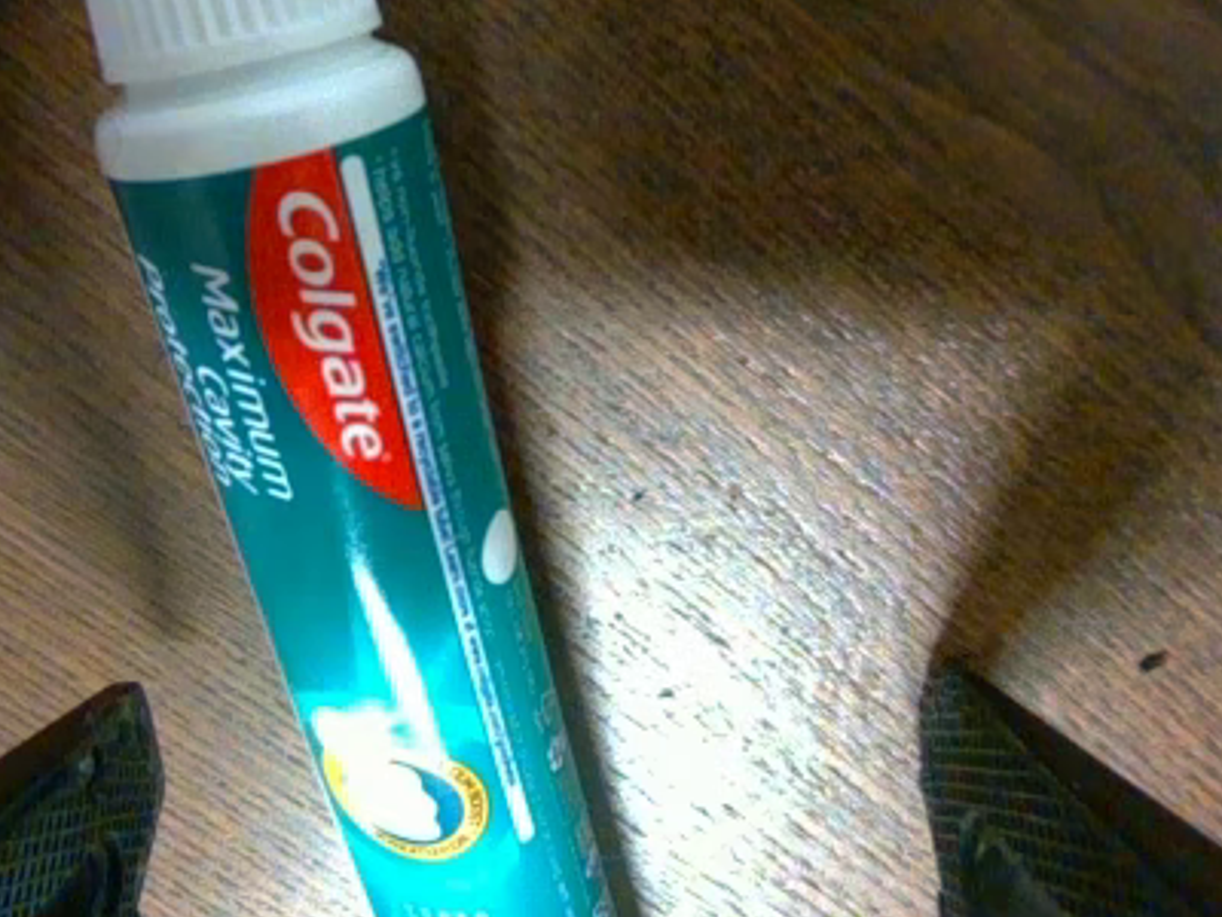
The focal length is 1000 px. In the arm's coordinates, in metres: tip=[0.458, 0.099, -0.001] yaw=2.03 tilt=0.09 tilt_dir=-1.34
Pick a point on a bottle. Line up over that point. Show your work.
Bottle: at (264, 136)
Where the gripper would land: (508, 736)
Gap right in the picture ≈ -0.015 m
Gap up in the picture ≈ 0.059 m
Picture right, in the arm's axes = (cos(yaw), sin(yaw)) = (cos(2.03), sin(2.03)) = (-0.443, 0.896)
Picture up, in the arm's axes = (-sin(yaw), cos(yaw)) = (-0.896, -0.443)
Move = gap right × picture right + gap up × picture up = -0.015 × (-0.443, 0.896) + 0.059 × (-0.896, -0.443) = (-0.046, -0.040) m
Target = tip + move = (0.458, 0.099) + (-0.046, -0.040) = (0.412, 0.059) m
Length of the move = √((-0.046)² + (-0.040)²) = 0.061 m
Lined up to begin with (within 0.02 m)? 0.061 ≥ 0.02, so no
